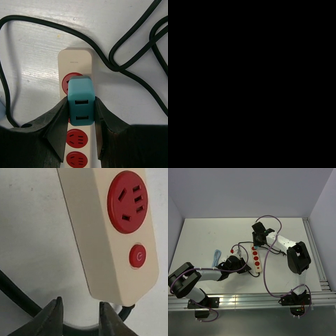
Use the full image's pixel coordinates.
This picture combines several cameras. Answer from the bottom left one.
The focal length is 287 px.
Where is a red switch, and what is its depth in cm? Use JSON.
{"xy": [137, 256], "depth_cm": 18.2}
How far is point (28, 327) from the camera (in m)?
0.104
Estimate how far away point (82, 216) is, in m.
0.171
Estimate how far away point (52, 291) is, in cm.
18.0
